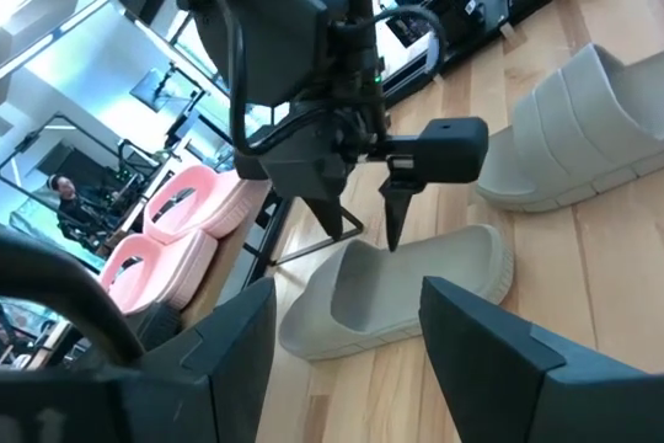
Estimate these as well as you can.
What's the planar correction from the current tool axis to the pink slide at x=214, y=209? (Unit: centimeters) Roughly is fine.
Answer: Left 10 cm; down 6 cm.
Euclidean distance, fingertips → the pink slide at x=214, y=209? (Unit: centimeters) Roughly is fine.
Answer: 28 cm.
